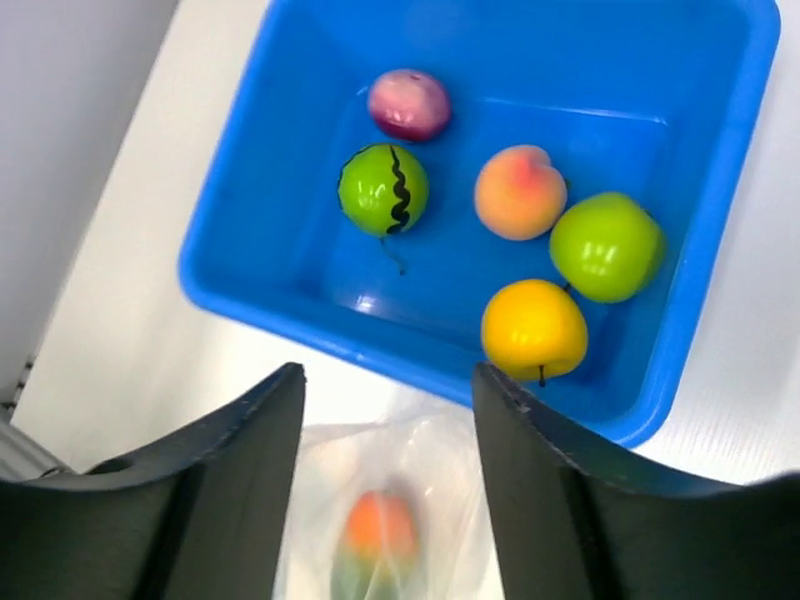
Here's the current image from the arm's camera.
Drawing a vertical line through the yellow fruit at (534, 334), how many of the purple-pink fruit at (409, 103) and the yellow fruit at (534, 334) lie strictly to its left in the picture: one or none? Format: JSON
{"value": "one"}
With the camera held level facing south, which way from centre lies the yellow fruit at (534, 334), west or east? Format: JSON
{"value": "west"}
